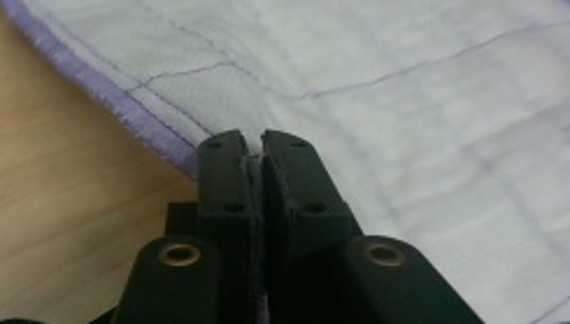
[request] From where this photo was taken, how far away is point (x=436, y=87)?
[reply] 8.2 inches
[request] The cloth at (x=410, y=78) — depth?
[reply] 8.2 inches
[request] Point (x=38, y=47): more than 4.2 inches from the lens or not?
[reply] Yes
